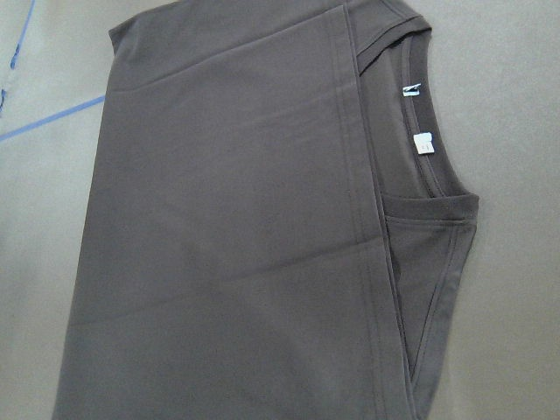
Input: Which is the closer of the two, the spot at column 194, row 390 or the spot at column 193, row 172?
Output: the spot at column 194, row 390
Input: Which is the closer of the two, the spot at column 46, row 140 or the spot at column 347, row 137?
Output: the spot at column 347, row 137
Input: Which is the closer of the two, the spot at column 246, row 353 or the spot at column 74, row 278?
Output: the spot at column 246, row 353
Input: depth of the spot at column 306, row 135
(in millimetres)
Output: 373 mm
